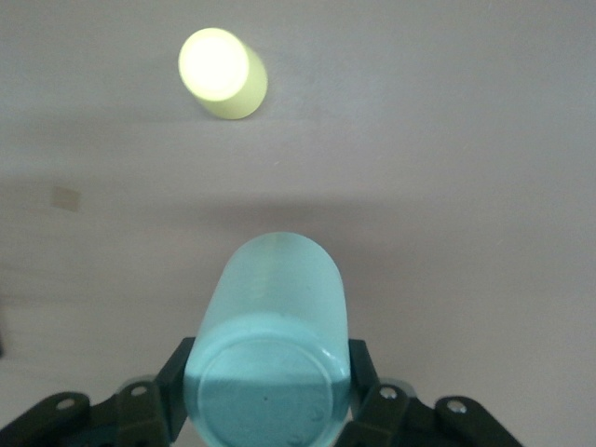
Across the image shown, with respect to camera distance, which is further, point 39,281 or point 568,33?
point 39,281

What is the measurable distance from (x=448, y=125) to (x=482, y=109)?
0.039 meters

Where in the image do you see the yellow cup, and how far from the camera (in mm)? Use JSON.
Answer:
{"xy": [222, 74], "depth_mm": 291}

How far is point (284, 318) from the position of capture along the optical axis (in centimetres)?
11.6

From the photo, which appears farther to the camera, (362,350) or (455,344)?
(455,344)

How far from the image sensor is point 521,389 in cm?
45.6

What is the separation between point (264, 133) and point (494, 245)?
291 millimetres

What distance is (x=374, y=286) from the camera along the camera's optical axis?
0.423 metres

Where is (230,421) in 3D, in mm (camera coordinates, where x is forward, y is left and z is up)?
(117, 23, -64)

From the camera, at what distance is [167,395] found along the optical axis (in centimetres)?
12.0

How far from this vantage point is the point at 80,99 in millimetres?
373

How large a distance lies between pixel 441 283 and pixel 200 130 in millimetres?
323

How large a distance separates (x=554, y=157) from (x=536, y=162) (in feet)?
0.065

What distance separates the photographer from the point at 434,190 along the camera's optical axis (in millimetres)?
399

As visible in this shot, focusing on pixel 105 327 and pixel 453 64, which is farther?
pixel 105 327

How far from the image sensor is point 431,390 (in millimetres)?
455

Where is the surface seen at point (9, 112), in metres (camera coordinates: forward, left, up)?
(0.374, 0.305, 0.118)

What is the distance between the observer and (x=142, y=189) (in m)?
0.395
